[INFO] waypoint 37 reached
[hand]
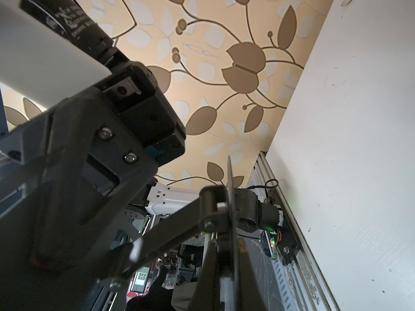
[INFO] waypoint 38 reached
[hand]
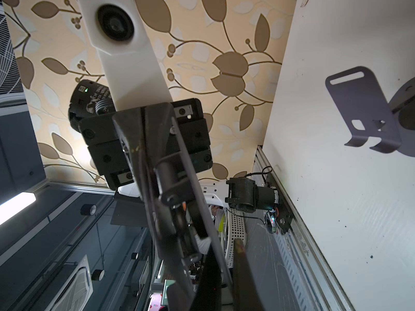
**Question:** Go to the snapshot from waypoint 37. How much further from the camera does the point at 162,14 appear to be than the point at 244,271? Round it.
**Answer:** 48 centimetres.

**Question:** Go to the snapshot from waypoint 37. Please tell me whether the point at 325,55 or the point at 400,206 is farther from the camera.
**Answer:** The point at 325,55.

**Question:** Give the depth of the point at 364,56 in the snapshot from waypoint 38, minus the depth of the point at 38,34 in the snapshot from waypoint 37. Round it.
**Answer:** 12 centimetres.

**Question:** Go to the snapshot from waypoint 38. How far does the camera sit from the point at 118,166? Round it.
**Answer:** 19 centimetres.

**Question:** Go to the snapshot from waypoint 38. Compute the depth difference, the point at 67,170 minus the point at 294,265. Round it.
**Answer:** 53 centimetres.

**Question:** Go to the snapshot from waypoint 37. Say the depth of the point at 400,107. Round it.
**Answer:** 22 centimetres.

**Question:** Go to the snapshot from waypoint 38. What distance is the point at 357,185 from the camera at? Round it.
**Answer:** 23 centimetres.

